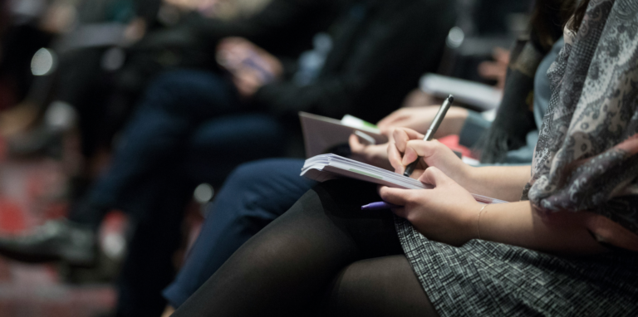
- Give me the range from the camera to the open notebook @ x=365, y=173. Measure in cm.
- 84.1 cm
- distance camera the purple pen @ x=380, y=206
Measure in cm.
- 87.7 cm
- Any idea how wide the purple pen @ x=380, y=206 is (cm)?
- 0.9 cm
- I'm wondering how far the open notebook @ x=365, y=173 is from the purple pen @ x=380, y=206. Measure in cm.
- 5.9 cm
